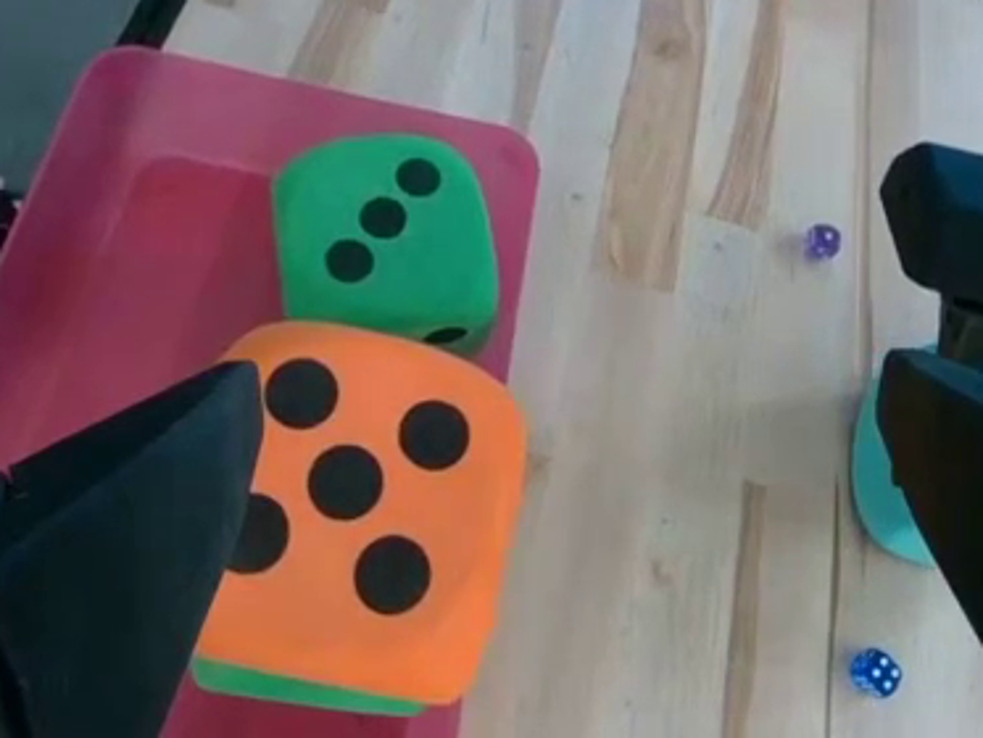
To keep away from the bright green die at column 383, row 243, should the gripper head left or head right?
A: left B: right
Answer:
B
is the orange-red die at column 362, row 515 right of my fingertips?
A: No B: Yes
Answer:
A
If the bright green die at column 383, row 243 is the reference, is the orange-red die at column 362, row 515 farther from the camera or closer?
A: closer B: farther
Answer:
A
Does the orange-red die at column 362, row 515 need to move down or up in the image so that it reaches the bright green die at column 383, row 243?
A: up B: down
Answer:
A
